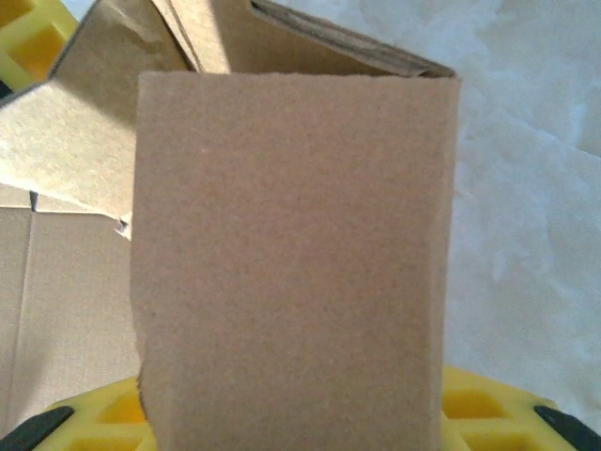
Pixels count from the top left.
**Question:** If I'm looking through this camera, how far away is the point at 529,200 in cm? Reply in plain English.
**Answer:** The depth is 21.1cm.

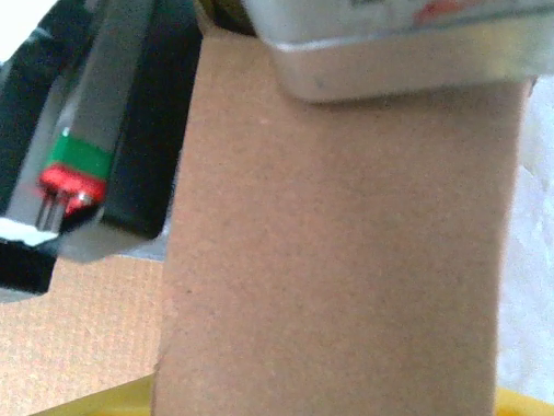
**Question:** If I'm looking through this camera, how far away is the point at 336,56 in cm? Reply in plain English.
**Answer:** The depth is 4.8cm.

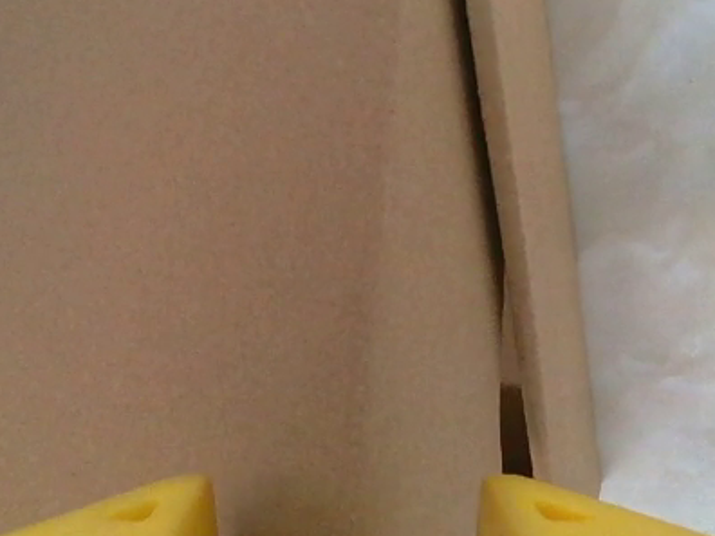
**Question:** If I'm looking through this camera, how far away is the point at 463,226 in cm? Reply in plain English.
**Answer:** The depth is 12.2cm.

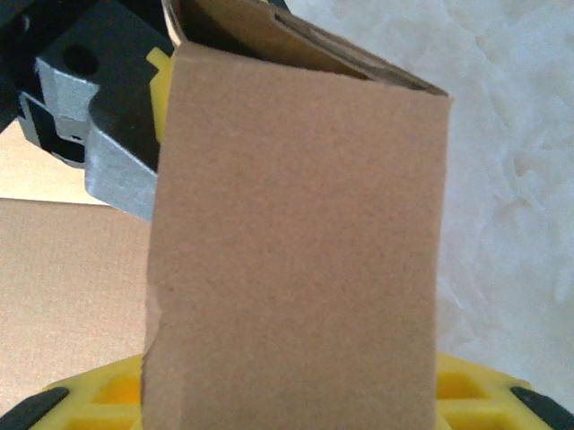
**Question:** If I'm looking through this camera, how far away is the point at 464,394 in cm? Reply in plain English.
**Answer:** The depth is 6.8cm.

